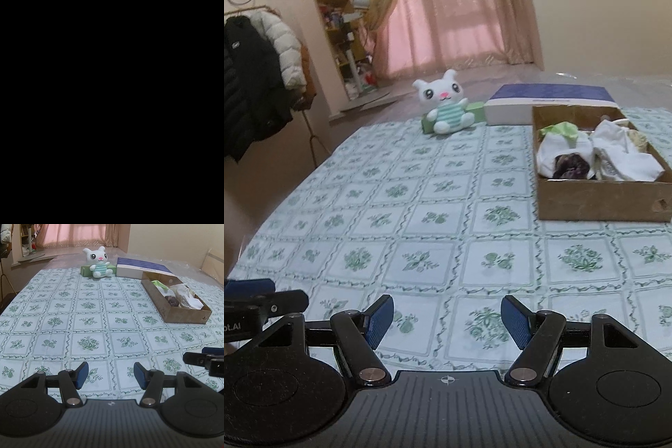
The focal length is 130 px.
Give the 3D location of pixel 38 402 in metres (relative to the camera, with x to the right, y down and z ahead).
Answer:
(-0.038, 0.035, 0.052)

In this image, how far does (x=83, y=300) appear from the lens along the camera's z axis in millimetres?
451

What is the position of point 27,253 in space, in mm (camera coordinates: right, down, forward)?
(-1178, -1145, 1218)

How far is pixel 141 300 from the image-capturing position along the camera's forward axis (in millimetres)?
495

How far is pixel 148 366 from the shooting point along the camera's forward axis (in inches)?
11.25

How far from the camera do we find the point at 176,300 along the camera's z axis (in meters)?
0.44

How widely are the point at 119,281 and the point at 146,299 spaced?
19.7 centimetres

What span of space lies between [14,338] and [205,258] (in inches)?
90.92

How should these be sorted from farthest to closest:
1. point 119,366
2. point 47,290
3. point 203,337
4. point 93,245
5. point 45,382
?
point 93,245 → point 47,290 → point 203,337 → point 119,366 → point 45,382

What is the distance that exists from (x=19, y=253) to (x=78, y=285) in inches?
59.80

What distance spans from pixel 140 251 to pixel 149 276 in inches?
38.45

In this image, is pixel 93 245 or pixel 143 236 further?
pixel 93 245

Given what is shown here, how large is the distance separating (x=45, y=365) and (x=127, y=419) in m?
0.26

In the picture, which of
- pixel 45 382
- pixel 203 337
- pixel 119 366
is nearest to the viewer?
pixel 45 382

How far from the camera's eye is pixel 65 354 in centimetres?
28.5

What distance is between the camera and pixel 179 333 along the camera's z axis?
37.5cm

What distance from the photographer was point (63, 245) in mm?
1636

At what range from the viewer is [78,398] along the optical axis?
62 mm

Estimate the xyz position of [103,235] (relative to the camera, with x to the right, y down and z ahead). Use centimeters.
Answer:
(-14.0, -163.0, 161.5)

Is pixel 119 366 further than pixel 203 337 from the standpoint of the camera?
No

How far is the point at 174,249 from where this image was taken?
1.25 meters

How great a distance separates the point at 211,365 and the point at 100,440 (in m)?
0.15

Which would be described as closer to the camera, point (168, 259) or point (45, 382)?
point (45, 382)
